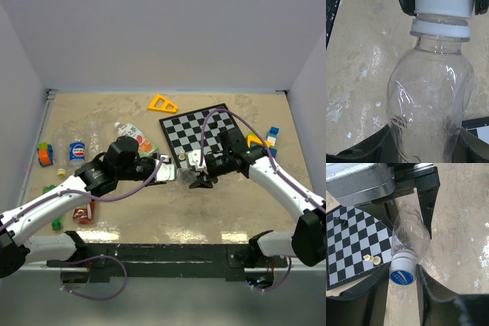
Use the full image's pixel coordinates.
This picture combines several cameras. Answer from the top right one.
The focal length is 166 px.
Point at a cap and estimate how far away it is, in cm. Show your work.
Location: (444, 6)
Edges: (415, 8), (472, 8)
Apparent size = 472 - 415 = 57 px
True size ≈ 2.7 cm
Distance = focal length · true size / apparent size = 166 · 2.7 / 57 = 7.9 cm
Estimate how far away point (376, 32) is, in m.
0.303
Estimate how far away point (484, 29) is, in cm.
33.3
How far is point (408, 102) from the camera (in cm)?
8.6
